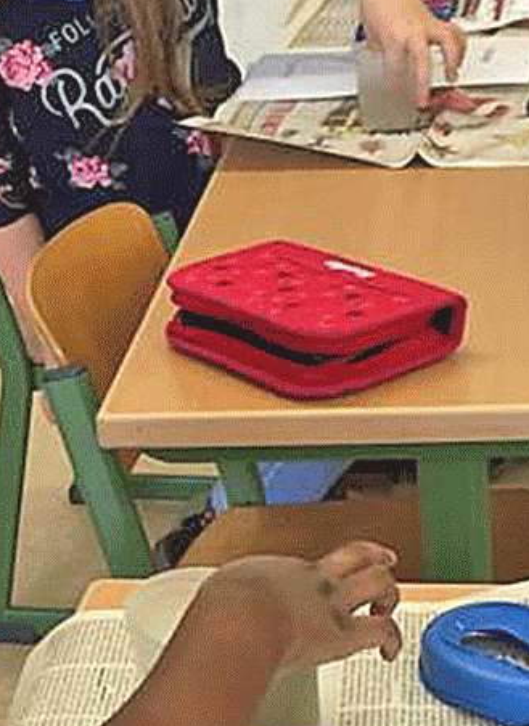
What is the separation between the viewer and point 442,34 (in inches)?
77.0

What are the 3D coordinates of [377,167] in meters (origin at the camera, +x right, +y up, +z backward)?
(0.10, 0.18, -1.80)

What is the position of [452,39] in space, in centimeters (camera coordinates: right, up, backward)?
(18, 32, -195)

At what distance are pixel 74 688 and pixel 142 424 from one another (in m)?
0.33

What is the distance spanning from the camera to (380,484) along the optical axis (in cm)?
217

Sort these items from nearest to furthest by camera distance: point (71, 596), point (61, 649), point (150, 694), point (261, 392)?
point (150, 694) < point (61, 649) < point (261, 392) < point (71, 596)

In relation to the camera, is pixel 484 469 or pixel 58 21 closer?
pixel 484 469

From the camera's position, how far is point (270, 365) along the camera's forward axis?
138 cm

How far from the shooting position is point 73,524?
2.60 meters

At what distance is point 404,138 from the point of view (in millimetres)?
1856

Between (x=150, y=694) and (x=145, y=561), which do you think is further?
(x=145, y=561)

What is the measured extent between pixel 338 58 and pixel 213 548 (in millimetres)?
679

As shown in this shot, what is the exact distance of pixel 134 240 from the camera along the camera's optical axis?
1.81 meters

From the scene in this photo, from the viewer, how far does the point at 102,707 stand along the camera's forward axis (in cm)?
102

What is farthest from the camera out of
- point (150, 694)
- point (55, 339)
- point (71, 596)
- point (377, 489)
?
point (71, 596)

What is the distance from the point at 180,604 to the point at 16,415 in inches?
49.2

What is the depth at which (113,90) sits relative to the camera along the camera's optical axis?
6.91ft

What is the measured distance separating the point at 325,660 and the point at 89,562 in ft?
5.20

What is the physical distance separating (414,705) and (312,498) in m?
0.90

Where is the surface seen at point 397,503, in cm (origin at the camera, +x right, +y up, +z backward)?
(12, -13, -176)

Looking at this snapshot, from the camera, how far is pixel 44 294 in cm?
167

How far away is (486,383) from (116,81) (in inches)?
34.6

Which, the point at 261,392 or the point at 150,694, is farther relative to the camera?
the point at 261,392
